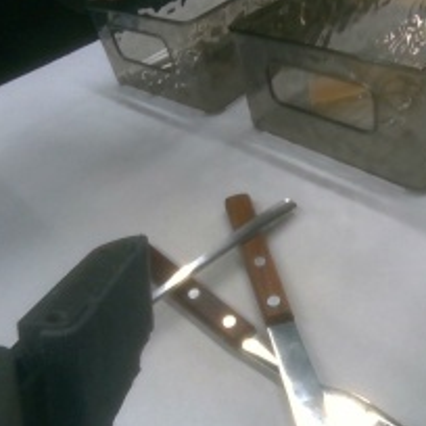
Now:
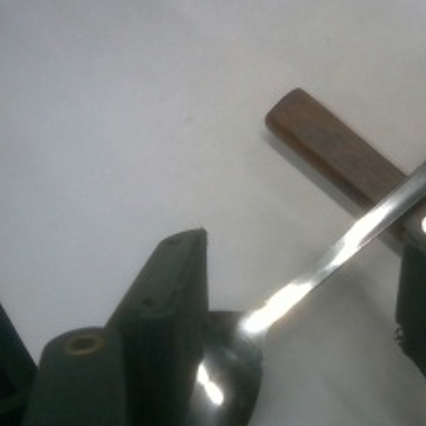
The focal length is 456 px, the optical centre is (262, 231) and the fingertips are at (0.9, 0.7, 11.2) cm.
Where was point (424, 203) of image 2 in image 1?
[192, 285]
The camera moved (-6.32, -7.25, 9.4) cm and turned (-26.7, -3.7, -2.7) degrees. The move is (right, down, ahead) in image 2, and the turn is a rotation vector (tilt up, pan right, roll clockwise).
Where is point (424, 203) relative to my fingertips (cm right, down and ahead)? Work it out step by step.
Same point in image 1: (192, 285)
Lens distortion: small
Corrected for the turn = (192, 285) rotated by (26.7, 3.7, 2.7) degrees = (222, 63)
Shift in x = 222 - 424 = -202 px
Pixels from centre = 222 - 262 = -40 px
Depth = (focal length * move right - pixels from centre * move ahead) / shift = (456 * (-6.32) - (-40) * 9.4) / (-202) = (-2881.92 - (-376)) / (-202) = -2505.92 / (-202) = 12.4 cm
Right of the camera = (x - centre x) * depth / focal length = (424 - 262) * 12.4 / 456 = 4.4 cm
Down from the camera = (y - centre y) * depth / focal length = (203 - 231) * 12.4 / 456 = -0.8 cm
Offset = (right, down, depth) - fingertips = (4.4, -0.8, 12.4) - (0.9, 0.7, 11.2) = (3.5, -1.5, 1.2) cm
Between the fingers? no
